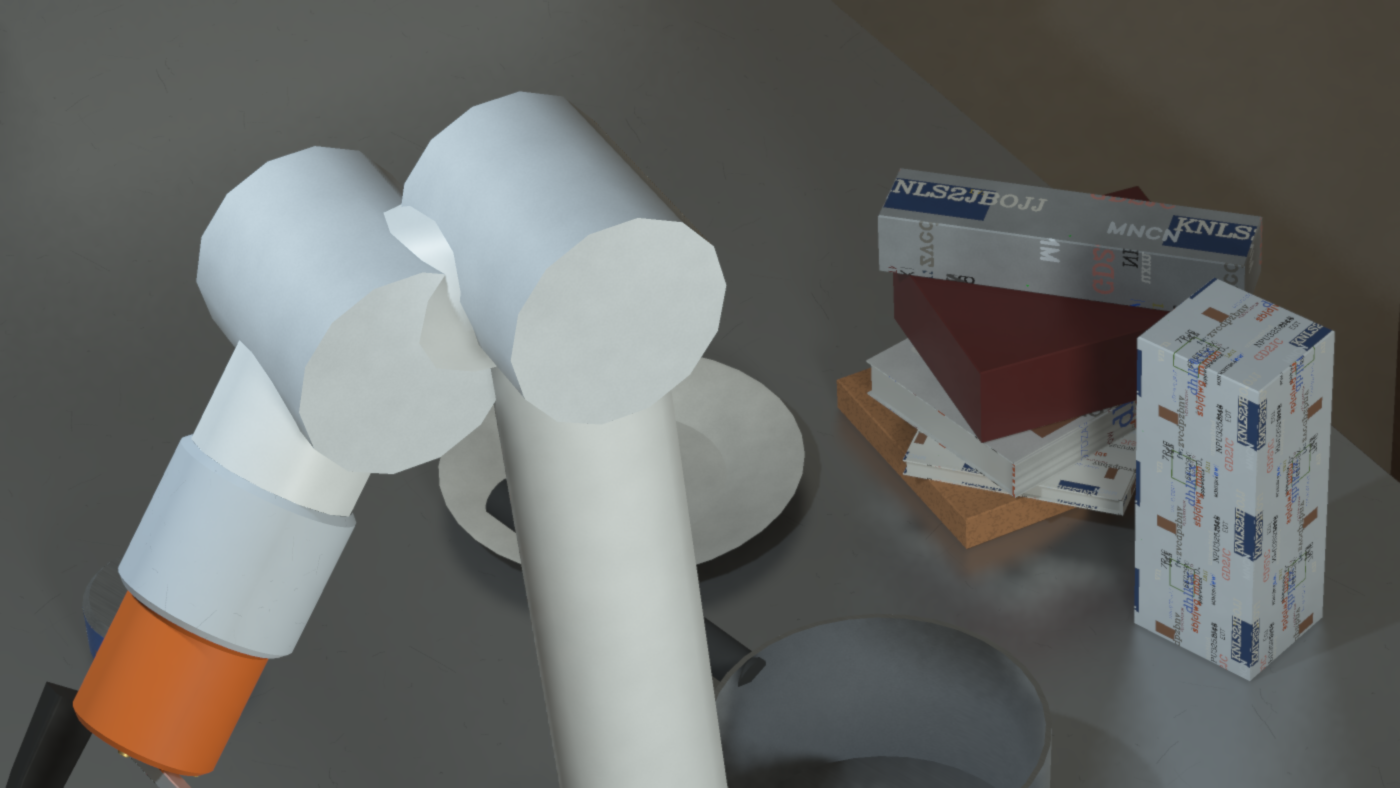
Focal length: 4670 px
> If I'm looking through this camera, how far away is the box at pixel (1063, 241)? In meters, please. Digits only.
2.50
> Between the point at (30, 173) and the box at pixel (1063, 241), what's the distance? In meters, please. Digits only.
0.70
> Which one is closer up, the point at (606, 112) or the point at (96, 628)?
point at (96, 628)
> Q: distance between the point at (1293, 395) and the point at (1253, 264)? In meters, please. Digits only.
0.18
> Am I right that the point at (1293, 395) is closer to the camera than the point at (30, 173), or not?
Yes
